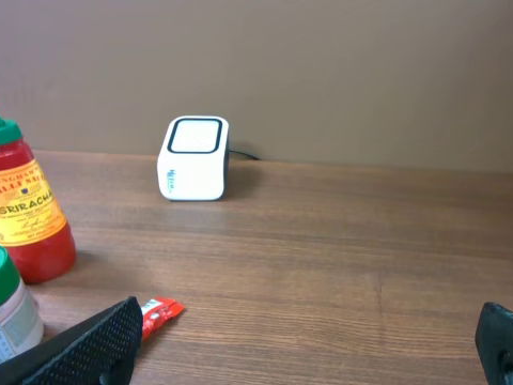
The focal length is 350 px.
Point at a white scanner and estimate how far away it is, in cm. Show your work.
Pixel: (192, 155)
Opposite edges: (158, 158), (227, 158)
Apparent size = 227 - 158 = 69 px
True size ~ 9.3 cm
Depth = focal length * true size / apparent size = 350 * 9.3 / 69 = 47.2 cm
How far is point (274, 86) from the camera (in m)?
0.574
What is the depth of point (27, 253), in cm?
31.7
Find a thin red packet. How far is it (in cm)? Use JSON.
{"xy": [161, 308], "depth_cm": 30.6}
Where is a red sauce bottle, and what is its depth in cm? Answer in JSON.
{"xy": [27, 224], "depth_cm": 31.0}
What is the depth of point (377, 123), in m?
0.597
